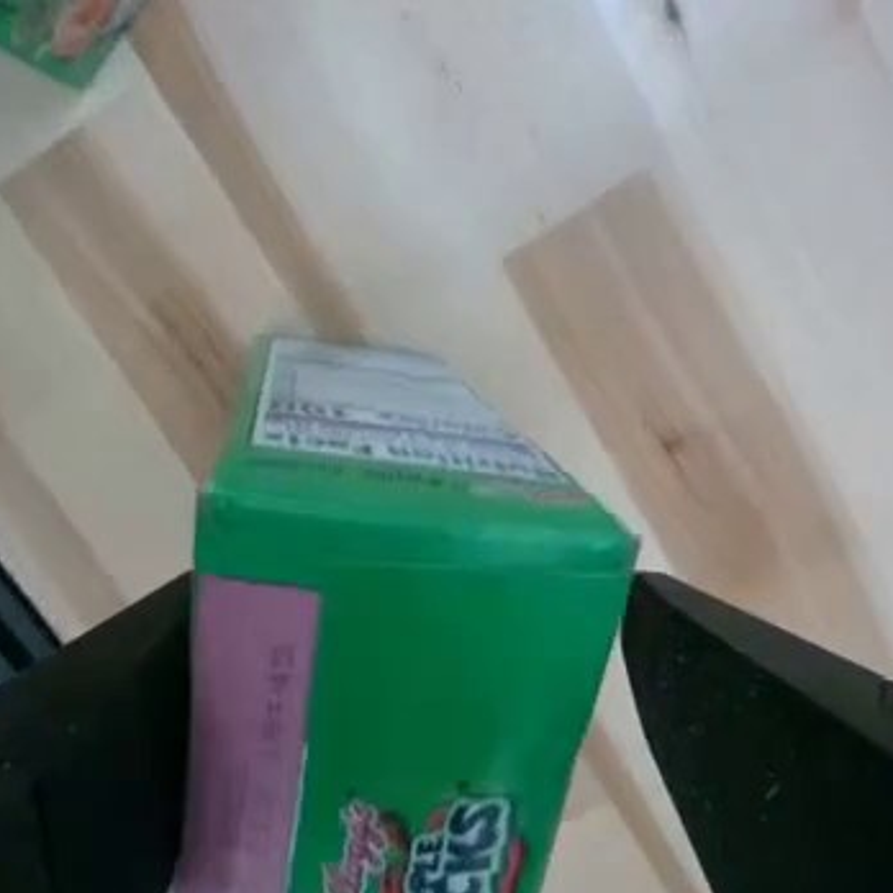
For this image, determine the depth of the green cardboard mini cereal box at pixel x=404, y=668. I need it in cm. Return JSON.
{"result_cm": 7.7}
Exercise: find the lateral displacement from the fingertips to the green cardboard mini cereal box at pixel x=404, y=668. I need it in cm. Return JSON. Count right as positive.
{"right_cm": -0.5}
